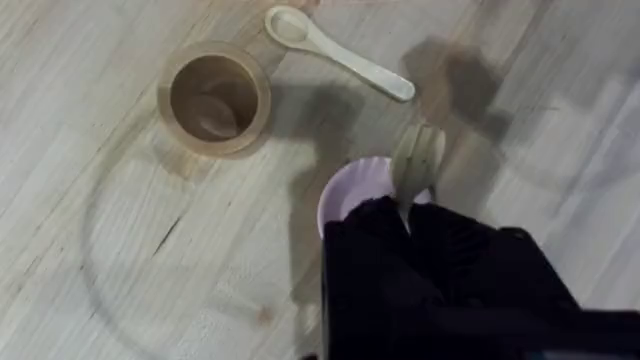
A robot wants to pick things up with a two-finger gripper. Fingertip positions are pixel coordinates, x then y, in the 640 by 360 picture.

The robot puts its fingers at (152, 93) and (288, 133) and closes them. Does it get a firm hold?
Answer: Yes

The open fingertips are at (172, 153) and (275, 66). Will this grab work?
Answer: Yes

